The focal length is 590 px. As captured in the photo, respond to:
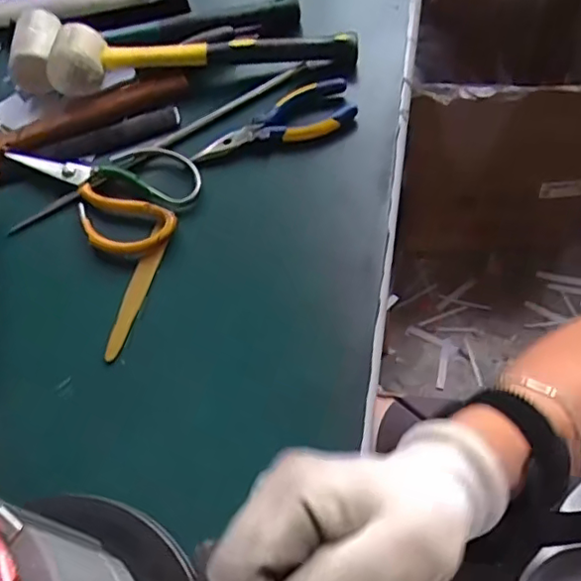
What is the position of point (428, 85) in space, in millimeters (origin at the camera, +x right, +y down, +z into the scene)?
(234, -347, 996)

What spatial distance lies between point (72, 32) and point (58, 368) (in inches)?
12.26

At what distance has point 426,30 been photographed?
3.490 feet

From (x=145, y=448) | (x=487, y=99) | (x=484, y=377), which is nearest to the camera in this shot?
(x=145, y=448)

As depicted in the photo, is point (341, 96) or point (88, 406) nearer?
point (88, 406)

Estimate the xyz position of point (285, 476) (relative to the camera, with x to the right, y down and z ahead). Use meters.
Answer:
(-0.002, 0.065, 0.207)

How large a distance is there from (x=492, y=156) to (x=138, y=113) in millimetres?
753

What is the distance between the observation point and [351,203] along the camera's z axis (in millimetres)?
479

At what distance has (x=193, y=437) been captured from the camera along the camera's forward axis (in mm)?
438

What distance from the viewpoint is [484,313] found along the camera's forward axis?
124.6 centimetres

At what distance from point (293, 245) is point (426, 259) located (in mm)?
918

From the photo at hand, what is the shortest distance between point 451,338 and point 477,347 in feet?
0.179

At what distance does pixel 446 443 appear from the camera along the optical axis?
0.840 feet

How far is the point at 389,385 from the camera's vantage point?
1.211 metres

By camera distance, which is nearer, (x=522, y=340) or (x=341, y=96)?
(x=341, y=96)

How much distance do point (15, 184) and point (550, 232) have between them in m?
1.085

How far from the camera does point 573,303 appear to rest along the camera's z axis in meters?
1.258

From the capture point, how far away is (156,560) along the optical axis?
347 millimetres

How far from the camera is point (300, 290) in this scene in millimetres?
459

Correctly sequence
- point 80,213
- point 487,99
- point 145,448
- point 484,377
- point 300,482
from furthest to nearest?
point 484,377
point 487,99
point 80,213
point 145,448
point 300,482

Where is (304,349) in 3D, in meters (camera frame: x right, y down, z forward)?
(0.011, 0.044, 0.442)

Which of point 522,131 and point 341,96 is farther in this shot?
point 522,131

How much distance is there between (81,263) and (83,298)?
0.033 m
